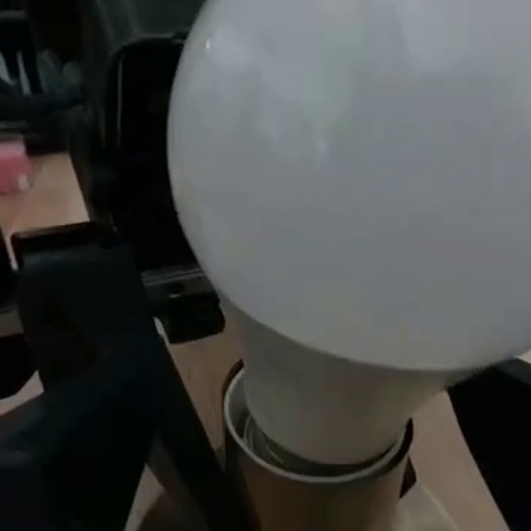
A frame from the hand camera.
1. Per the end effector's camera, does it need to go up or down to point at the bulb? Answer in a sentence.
To point straight at the bulb, the robot's hand shifts in its camera picture up.
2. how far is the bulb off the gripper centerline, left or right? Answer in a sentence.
Relative to the jaws, the side-to-side position of the bulb is 0.007 metres right.
